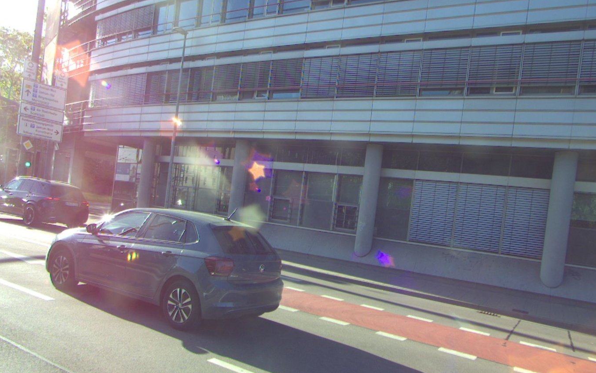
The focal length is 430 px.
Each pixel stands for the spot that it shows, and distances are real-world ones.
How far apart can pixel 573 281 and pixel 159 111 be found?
1778 centimetres

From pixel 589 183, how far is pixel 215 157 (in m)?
14.7

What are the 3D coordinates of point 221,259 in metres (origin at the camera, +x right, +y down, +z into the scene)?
(-0.94, 0.85, 5.22)

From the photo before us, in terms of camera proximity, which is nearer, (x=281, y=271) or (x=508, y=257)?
(x=281, y=271)

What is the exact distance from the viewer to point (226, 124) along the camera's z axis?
726 inches

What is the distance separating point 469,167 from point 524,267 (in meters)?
3.61

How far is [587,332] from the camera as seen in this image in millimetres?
9507

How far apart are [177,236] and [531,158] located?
40.1 feet

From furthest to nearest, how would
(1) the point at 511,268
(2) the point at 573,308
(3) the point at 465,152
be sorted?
(3) the point at 465,152
(1) the point at 511,268
(2) the point at 573,308

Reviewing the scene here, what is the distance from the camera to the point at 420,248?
49.0ft

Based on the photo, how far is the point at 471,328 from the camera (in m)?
8.17

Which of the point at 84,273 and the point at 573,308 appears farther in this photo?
the point at 573,308

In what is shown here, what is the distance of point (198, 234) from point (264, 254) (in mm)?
889

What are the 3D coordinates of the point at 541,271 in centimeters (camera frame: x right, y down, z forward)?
(741, 249, 1295)

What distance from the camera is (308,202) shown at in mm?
17703

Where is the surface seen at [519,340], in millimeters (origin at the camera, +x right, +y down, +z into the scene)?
(4040, 2695, 7660)

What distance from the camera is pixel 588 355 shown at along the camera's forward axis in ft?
23.5

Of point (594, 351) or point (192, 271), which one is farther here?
point (594, 351)

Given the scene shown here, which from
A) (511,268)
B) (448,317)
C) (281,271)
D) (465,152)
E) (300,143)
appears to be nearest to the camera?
(281,271)

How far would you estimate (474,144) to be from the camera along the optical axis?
13652 millimetres

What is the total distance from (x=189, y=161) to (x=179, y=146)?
1279 millimetres

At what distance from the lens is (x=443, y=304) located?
426 inches

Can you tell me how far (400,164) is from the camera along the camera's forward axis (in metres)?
15.9
